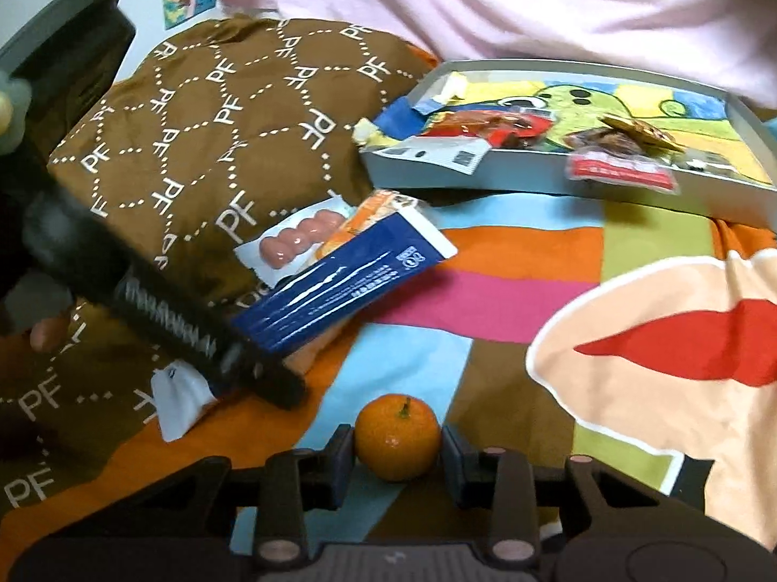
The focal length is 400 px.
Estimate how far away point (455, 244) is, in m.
0.236
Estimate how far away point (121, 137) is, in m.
0.287
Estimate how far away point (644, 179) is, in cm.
17.2
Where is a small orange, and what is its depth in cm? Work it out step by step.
Pixel: (398, 435)
Opposite edges: (397, 394), (397, 481)
Apparent span = 481 - 394 = 87 px
Physical span ≈ 3.1 cm
Depth = focal length * physical span / apparent span = 400 * 3.1 / 87 = 14.3 cm
